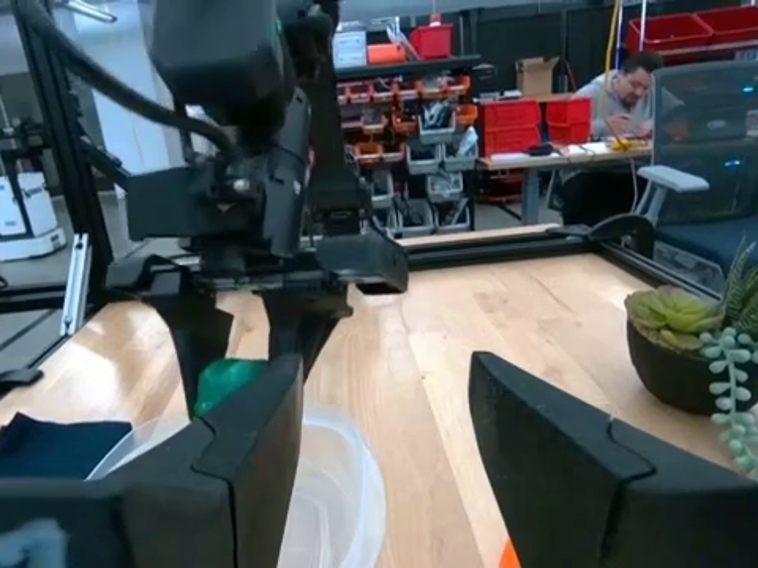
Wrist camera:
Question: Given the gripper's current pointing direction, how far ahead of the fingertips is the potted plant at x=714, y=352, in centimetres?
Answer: 20.5 centimetres

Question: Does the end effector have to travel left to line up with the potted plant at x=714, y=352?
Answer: No

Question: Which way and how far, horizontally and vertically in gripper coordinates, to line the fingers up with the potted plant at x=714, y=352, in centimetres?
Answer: Right by 24.1 centimetres and down by 10.4 centimetres

